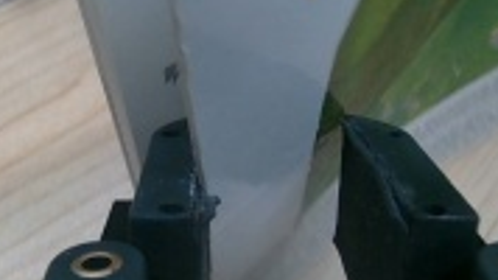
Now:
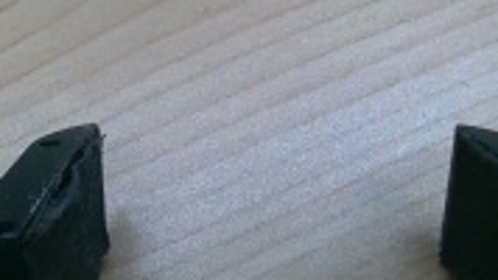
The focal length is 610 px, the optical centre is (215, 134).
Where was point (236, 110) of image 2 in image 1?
out of view
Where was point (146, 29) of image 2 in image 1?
out of view
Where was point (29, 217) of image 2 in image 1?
on the gripper
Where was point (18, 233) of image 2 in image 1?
on the gripper
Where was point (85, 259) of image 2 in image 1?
on the gripper
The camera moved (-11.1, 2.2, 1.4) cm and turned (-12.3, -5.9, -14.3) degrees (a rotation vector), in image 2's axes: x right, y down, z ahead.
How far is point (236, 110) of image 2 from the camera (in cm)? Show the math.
Same point in image 1: out of view, so can't triangulate
Depth ≈ 12.3 cm
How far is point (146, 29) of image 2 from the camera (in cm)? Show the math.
Same point in image 1: out of view, so can't triangulate
Depth ≈ 13.4 cm
